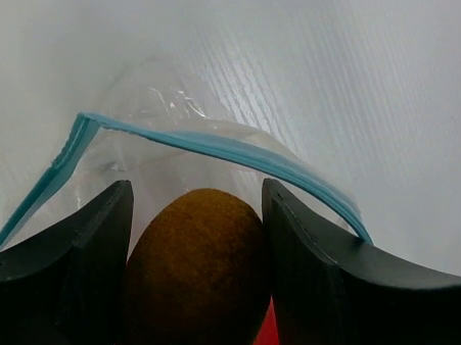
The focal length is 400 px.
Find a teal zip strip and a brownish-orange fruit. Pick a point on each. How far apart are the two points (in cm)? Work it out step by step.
Teal zip strip: pixel (271, 163), depth ≈ 24.5 cm
Brownish-orange fruit: pixel (195, 282), depth ≈ 10.6 cm
Difference in the image plane ≈ 5.3 cm
Depth difference = 24.5 - 10.6 = 13.9 cm
Total distance = √(difference in the image plane² + depth difference²) = √(5.3² + 13.9²) = 14.9 cm
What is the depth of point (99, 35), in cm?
22.3
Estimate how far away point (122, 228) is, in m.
0.13
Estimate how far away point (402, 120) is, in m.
0.26
